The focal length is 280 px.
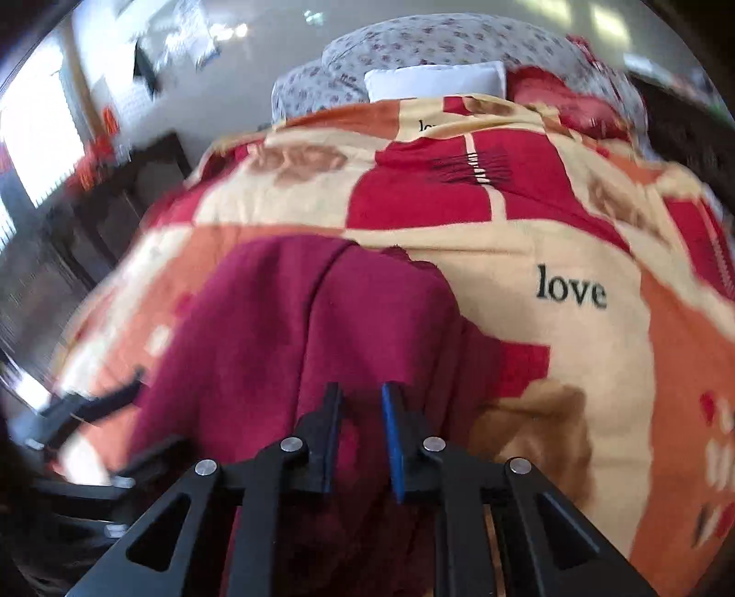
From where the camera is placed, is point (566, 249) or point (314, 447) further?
point (566, 249)

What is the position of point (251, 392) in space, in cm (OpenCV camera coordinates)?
(-5.8, 4.0, 13.7)

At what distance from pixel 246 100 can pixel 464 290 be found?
1507 mm

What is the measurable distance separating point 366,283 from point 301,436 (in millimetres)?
89

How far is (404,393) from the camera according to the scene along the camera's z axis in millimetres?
110

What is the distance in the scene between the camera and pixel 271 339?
0.151m

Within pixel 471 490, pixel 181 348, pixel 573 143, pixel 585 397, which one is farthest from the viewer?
pixel 573 143

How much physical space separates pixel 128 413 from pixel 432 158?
456 millimetres

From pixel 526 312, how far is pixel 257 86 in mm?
1490

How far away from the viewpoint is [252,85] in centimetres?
94.8

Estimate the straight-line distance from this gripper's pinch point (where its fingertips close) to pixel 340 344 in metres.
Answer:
0.028

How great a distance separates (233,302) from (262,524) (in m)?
0.145

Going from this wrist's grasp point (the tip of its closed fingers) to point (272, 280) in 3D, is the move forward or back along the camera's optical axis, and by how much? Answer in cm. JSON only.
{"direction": "forward", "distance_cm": 4.5}

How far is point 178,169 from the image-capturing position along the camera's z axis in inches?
53.18

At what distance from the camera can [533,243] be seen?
0.171 metres

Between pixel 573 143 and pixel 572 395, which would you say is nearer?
pixel 572 395

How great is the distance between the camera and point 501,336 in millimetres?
158

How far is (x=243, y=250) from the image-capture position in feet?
0.626

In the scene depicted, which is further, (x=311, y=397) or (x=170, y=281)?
(x=170, y=281)

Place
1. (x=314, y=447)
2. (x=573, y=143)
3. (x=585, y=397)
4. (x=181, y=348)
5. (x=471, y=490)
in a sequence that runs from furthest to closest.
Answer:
(x=573, y=143)
(x=181, y=348)
(x=585, y=397)
(x=314, y=447)
(x=471, y=490)

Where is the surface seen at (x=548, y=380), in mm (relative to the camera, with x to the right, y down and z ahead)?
(109, 37, 136)

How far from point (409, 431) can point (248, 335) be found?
11.0 cm

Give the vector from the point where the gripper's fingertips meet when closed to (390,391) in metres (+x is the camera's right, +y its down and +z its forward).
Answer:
(0.010, -0.007, -0.022)

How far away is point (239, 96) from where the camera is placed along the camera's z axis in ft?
3.295

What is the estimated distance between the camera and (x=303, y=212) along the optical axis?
271 millimetres

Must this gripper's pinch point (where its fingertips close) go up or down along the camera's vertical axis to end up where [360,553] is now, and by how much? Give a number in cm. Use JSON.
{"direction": "down", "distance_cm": 5.1}

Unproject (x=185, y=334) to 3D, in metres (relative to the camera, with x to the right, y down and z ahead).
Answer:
(-0.116, 0.011, 0.159)
